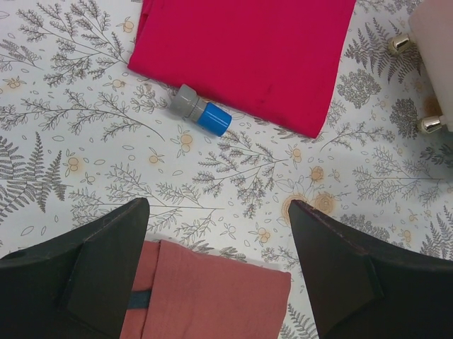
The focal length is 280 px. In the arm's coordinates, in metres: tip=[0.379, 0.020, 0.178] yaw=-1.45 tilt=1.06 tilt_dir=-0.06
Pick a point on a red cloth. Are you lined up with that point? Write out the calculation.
Red cloth: at (263, 58)
Going straight down, the gripper lands at: (175, 210)
Error right in the picture ≈ 0.095 m
Error up in the picture ≈ 0.179 m
Picture right, in the arm's axes = (cos(yaw), sin(yaw)) = (cos(-1.45), sin(-1.45)) = (0.121, -0.993)
Picture up, in the arm's axes = (-sin(yaw), cos(yaw)) = (0.993, 0.121)
Move = error right × picture right + error up × picture up = 0.095 × (0.121, -0.993) + 0.179 × (0.993, 0.121) = (0.189, -0.073) m
Target = tip + move = (0.379, 0.020) + (0.189, -0.073) = (0.568, -0.053) m
Length of the move = √(0.189² + (-0.073)²) = 0.203 m
Lined up (within 0.02 m)? 0.203 ≥ 0.02, so no
